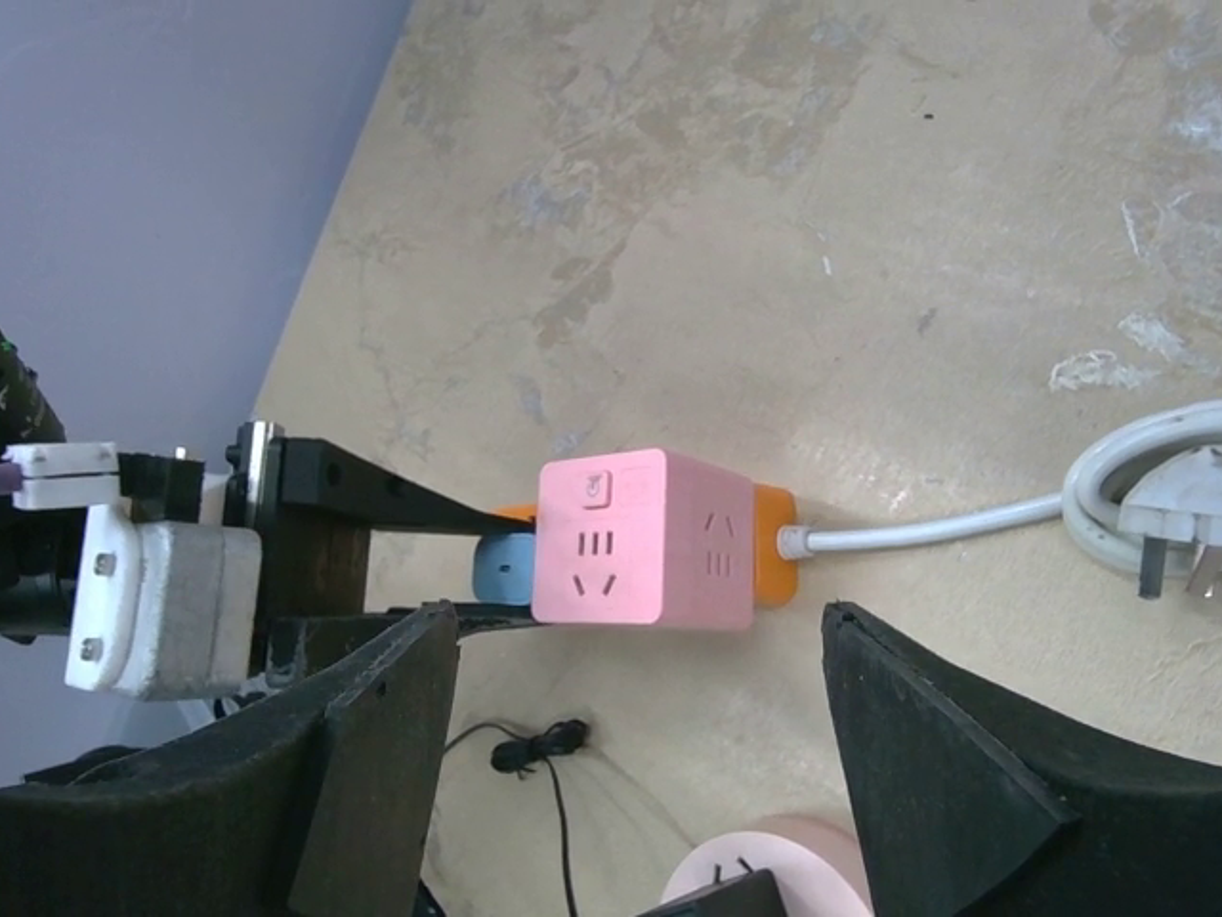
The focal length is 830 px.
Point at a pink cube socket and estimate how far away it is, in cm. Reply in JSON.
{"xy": [644, 524], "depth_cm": 27.6}
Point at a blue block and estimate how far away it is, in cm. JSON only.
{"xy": [503, 558], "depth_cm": 33.0}
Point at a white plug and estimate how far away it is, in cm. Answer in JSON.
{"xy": [1194, 501], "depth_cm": 21.9}
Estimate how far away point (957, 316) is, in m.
0.316
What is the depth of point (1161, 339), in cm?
27.3
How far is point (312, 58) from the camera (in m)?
0.594
